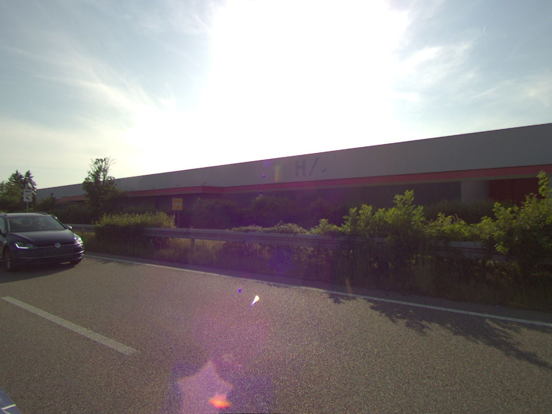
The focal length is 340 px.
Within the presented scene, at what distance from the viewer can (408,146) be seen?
122 feet

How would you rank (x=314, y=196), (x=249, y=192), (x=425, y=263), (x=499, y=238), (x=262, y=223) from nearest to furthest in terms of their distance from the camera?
(x=499, y=238) < (x=425, y=263) < (x=262, y=223) < (x=314, y=196) < (x=249, y=192)

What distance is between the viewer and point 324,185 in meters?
43.1

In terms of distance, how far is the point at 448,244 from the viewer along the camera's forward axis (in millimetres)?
6608

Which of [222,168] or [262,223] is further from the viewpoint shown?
[222,168]

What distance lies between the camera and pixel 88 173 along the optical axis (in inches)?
2265

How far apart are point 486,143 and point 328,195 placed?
1664cm

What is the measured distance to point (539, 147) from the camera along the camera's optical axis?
102 feet

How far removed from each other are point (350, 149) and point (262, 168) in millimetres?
13267

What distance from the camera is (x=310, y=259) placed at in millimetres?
8449

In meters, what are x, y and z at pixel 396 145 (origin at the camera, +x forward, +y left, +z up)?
(38.01, -12.87, 6.49)

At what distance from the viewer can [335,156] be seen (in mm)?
42125

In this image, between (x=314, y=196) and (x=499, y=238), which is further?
(x=314, y=196)

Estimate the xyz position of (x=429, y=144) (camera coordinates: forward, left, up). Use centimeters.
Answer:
(3610, -1551, 616)

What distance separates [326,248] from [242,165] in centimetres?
4391

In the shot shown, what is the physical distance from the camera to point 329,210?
32326 mm

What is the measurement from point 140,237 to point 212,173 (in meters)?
43.5

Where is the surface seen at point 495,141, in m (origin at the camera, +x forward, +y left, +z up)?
(32.86, -19.96, 5.86)

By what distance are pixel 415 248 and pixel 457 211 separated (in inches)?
862

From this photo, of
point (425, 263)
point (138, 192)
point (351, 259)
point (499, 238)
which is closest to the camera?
point (499, 238)

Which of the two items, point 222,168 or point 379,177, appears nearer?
point 379,177

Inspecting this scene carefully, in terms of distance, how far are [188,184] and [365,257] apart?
53.7 m

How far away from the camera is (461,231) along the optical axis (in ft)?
21.4
